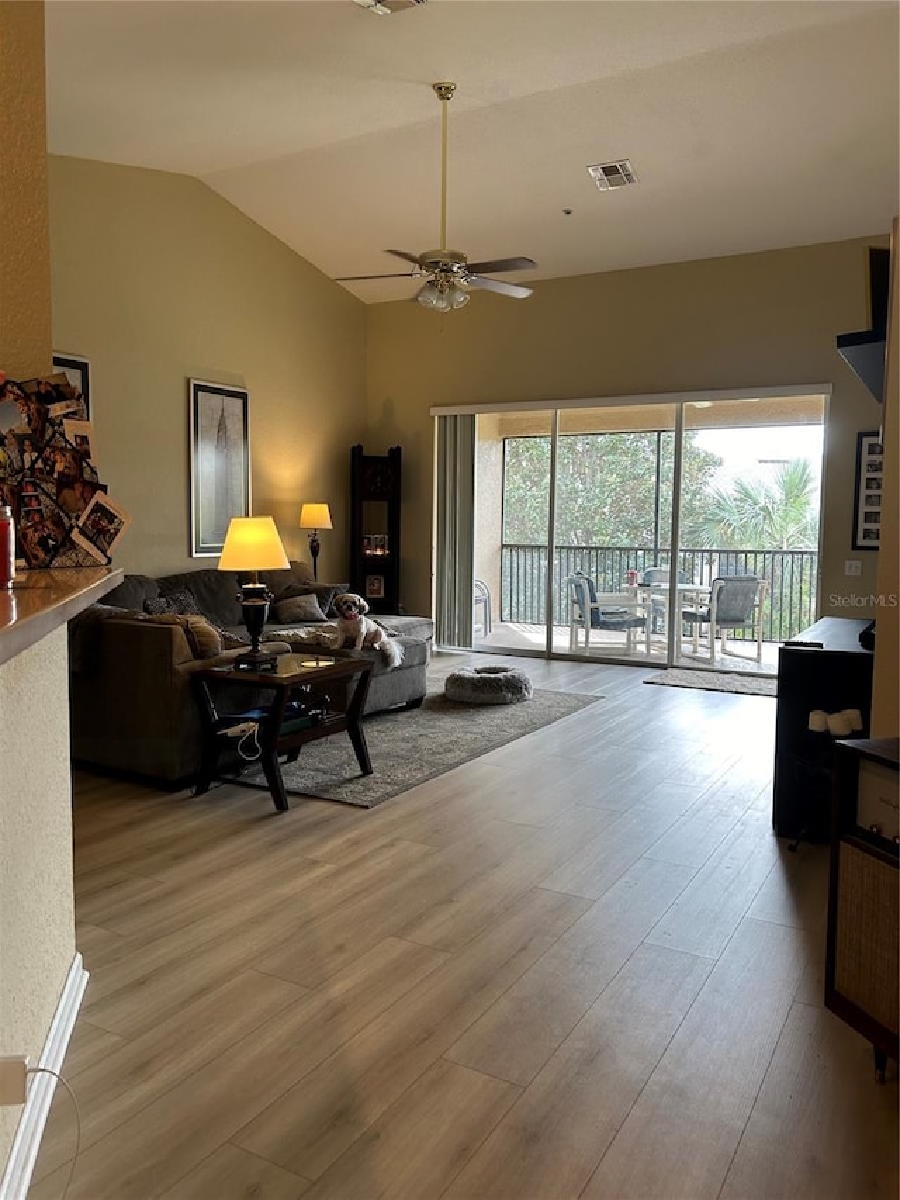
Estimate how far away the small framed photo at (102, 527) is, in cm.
215.0
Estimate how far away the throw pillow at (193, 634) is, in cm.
422.3
